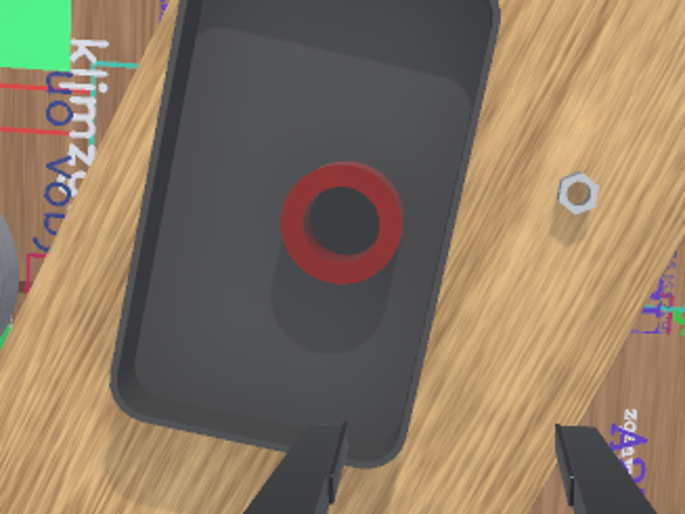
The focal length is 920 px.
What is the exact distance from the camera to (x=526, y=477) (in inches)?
16.50

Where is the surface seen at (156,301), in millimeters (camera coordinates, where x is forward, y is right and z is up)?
(422, -81, -19)

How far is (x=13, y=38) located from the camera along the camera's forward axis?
41.3 cm

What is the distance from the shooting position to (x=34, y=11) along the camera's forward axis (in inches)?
16.15

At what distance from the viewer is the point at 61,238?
0.425 metres

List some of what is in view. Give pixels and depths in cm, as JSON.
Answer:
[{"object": "nut", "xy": [583, 204], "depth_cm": 38.7}, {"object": "tray", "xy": [229, 162], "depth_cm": 40.7}]

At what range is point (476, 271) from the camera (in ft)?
1.330

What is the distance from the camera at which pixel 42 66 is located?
1.358ft

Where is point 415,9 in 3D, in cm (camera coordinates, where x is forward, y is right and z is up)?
(38.6, 3.1, 10.5)

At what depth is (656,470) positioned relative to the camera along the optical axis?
16.27 inches

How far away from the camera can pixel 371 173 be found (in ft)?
1.251
